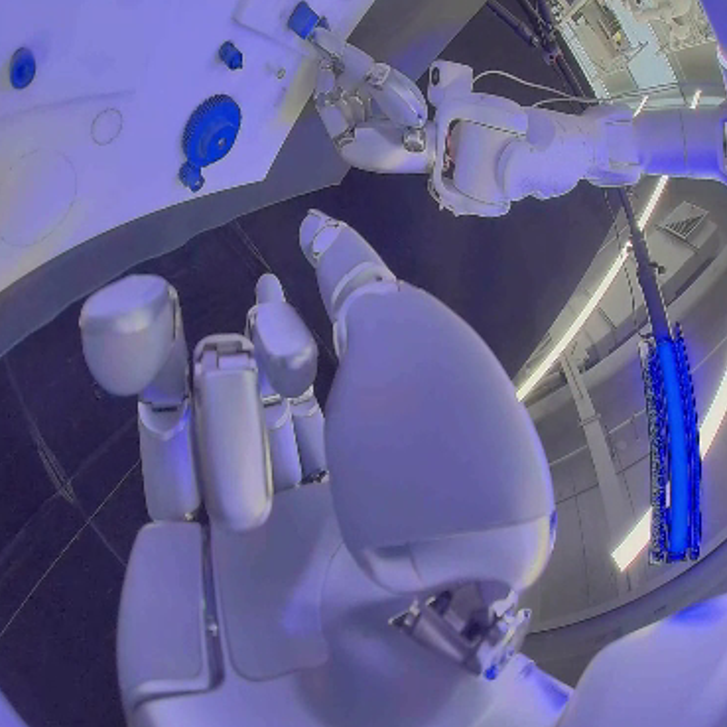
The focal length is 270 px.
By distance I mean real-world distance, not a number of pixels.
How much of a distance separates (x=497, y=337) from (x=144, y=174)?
114.8 centimetres

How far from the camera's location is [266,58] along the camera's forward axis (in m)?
0.17

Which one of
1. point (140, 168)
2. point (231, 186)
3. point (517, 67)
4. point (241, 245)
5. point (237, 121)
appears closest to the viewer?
point (140, 168)

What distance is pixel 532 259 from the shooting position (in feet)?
2.90

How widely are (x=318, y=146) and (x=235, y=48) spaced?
1.058 feet

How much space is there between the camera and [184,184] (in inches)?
7.68

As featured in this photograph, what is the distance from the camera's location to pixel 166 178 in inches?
7.10

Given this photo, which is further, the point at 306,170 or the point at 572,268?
the point at 572,268

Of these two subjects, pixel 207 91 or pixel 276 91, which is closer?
pixel 207 91

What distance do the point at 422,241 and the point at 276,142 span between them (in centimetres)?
66.8

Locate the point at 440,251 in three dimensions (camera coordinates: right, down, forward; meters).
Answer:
(0.276, -0.314, 0.888)

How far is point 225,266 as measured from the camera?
0.75m

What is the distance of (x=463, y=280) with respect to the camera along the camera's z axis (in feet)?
3.05

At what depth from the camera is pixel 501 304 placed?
3.170 feet

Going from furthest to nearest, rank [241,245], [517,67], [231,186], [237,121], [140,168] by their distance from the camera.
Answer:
[241,245]
[517,67]
[231,186]
[237,121]
[140,168]

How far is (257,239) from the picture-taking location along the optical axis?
845mm

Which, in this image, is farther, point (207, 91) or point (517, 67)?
point (517, 67)

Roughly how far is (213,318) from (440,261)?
774mm

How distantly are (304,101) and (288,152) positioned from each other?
0.09 meters

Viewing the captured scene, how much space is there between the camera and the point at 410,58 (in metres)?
0.39

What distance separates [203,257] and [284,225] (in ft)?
0.95

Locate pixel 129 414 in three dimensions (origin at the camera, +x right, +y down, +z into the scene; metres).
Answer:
(-0.578, 0.122, 0.506)

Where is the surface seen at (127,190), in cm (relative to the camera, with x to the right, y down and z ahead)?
(-19.8, -11.0, 14.7)
